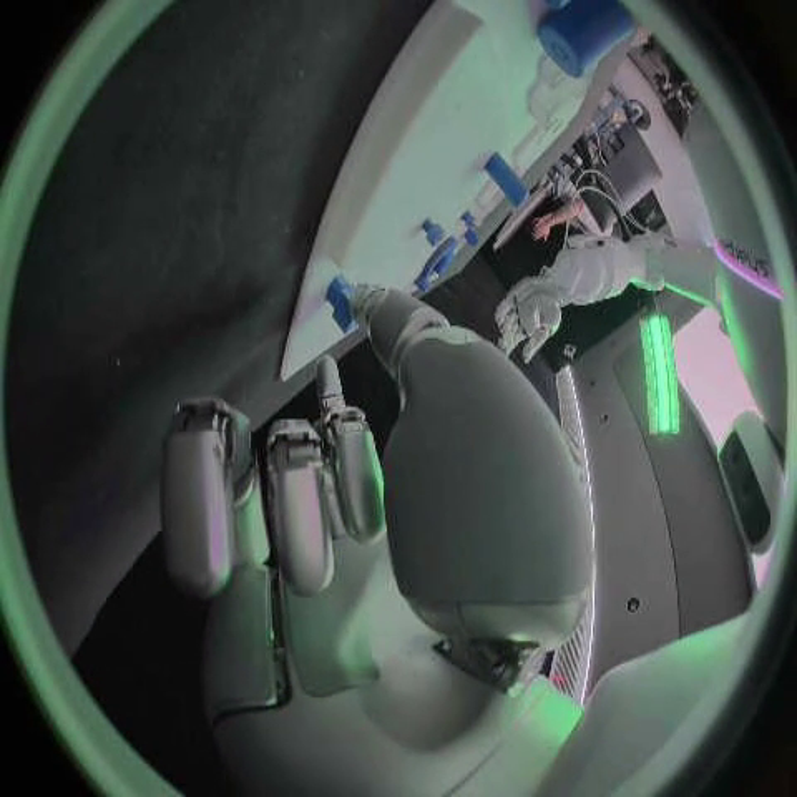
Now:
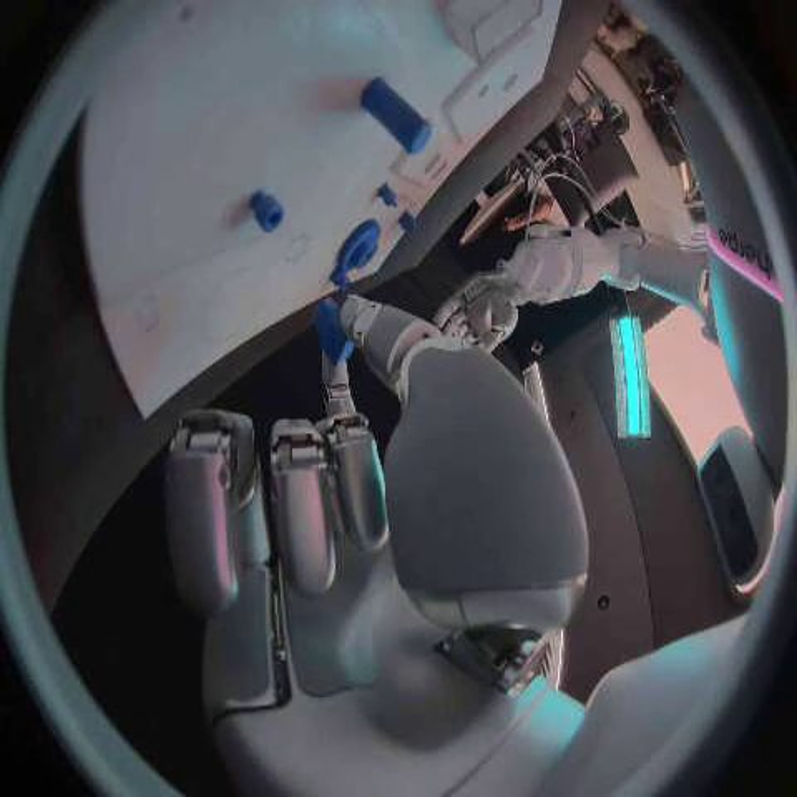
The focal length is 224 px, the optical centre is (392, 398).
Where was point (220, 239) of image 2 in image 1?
[396, 246]
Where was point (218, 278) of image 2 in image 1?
[373, 273]
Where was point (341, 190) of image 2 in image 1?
[448, 217]
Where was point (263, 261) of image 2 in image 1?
[394, 265]
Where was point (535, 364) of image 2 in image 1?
[567, 366]
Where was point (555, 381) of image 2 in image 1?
[588, 382]
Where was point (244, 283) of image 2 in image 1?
[379, 280]
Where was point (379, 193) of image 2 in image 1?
[462, 217]
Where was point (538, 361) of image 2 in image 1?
[571, 363]
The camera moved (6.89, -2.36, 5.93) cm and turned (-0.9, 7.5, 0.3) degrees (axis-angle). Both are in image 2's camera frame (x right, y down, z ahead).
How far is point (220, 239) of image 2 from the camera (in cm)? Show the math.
Same point in image 1: (396, 246)
Lens distortion: too large to triangulate
Estimated depth ≈ 8.1 cm
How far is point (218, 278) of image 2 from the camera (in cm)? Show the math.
Same point in image 1: (373, 273)
Lens distortion: too large to triangulate
Estimated depth ≈ 10.4 cm
